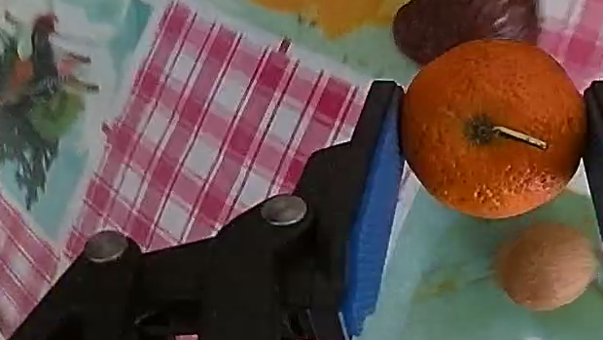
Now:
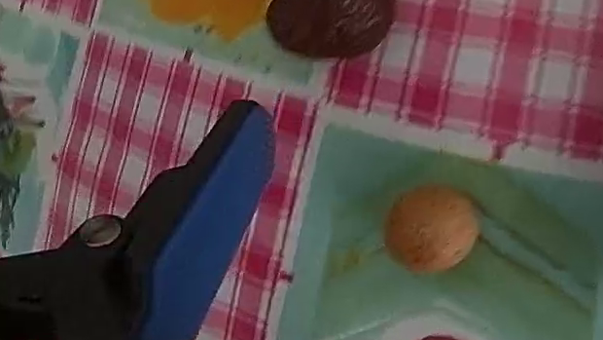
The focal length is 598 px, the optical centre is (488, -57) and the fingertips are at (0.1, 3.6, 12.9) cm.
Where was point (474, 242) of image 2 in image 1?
[588, 283]
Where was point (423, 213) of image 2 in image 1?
[546, 248]
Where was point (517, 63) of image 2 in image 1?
out of view
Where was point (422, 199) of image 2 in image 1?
[546, 233]
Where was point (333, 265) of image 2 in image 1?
[424, 289]
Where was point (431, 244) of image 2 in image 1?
[550, 280]
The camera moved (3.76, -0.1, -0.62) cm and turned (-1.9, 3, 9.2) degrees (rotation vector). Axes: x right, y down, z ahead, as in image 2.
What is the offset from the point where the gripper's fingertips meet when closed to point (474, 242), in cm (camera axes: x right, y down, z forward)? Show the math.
In image 1: (588, 283)
Lens distortion: too large to triangulate
Depth ≈ 15.0 cm
Right of the camera ≈ -0.4 cm
Down from the camera ≈ 8.2 cm
Offset = (right, down, depth) − fingertips = (-0.4, 8.2, 15.0) − (0.1, 3.6, 12.9) = (-0.5, 4.6, 2.1) cm
Between the fingers? no
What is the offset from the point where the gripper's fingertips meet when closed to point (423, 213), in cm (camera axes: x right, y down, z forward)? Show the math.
In image 1: (546, 248)
Lens distortion: too large to triangulate
Depth ≈ 14.9 cm
Right of the camera ≈ -1.7 cm
Down from the camera ≈ 7.2 cm
Offset = (right, down, depth) − fingertips = (-1.7, 7.2, 14.9) − (0.1, 3.6, 12.9) = (-1.8, 3.6, 2.0) cm
Between the fingers? no
